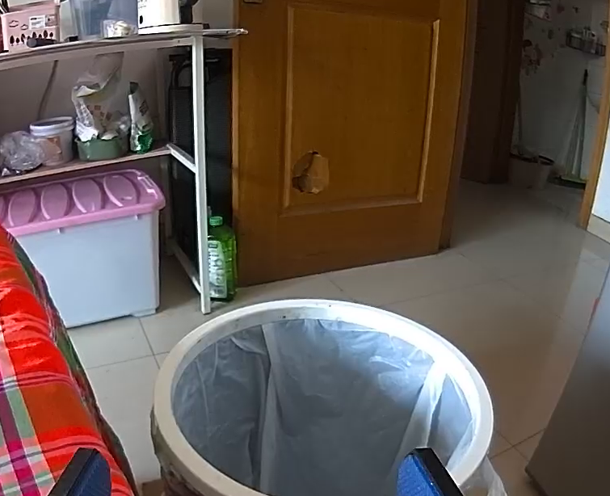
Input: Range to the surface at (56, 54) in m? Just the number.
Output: 0.94
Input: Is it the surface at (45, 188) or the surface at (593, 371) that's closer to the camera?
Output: surface at (593, 371)
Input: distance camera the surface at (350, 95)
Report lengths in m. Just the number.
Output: 1.37
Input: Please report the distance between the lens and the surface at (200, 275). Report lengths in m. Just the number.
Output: 1.25
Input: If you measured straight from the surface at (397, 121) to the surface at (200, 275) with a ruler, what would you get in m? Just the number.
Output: 0.75
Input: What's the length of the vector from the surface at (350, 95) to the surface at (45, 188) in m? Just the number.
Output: 0.88
